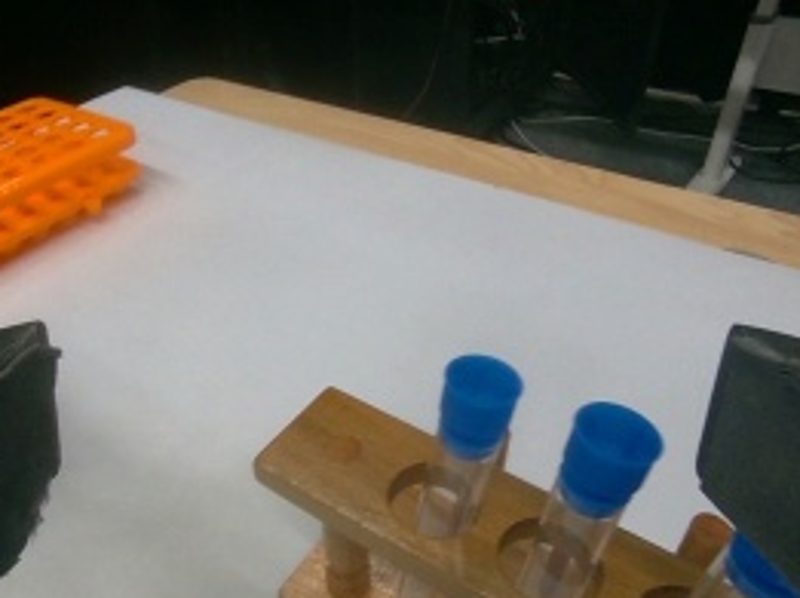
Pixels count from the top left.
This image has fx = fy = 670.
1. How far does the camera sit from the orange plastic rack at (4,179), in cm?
About 41 cm
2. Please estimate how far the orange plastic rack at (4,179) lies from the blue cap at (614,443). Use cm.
About 39 cm
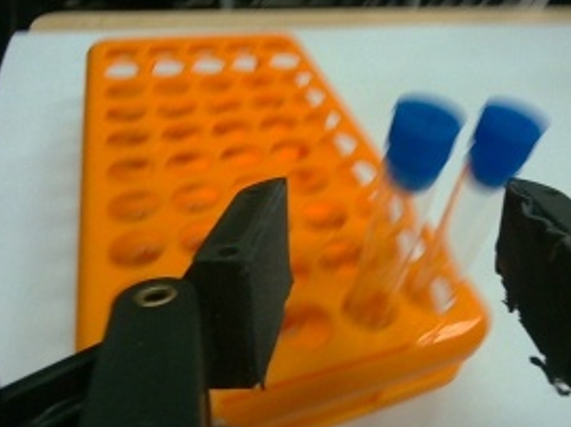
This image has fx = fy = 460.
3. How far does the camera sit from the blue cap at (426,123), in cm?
About 10 cm
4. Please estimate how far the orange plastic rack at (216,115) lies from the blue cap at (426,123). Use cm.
About 15 cm
